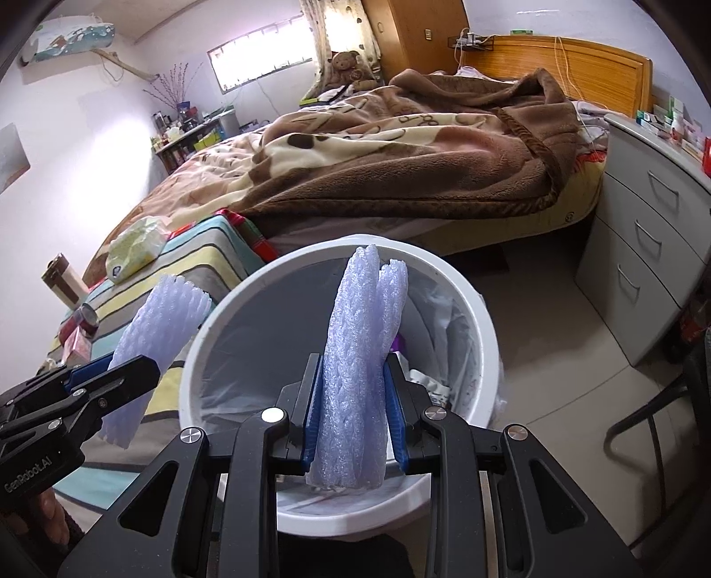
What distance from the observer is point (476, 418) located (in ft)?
0.401

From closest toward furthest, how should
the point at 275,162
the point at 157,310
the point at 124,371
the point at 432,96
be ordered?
the point at 124,371 → the point at 157,310 → the point at 275,162 → the point at 432,96

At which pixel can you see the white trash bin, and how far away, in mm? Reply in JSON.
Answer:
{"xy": [482, 329], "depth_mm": 157}

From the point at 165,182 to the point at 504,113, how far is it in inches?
54.32

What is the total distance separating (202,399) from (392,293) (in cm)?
17.4

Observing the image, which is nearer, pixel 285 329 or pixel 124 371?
pixel 124 371

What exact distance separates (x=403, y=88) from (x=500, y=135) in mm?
539

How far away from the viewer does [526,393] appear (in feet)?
1.795

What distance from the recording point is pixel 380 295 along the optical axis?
0.412 feet

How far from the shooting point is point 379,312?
4.70 inches

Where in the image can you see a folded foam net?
(360, 378)

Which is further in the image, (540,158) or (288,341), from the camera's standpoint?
(540,158)

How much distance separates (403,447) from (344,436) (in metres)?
0.026

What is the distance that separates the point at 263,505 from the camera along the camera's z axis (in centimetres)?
4.5

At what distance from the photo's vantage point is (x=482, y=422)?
0.119 metres

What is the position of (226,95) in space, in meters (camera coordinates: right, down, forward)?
(-1.154, -1.887, 1.896)

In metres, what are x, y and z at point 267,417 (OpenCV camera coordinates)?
(-0.025, 0.038, 0.076)

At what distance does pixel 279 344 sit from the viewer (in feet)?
0.910

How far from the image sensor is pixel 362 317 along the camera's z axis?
0.374 ft
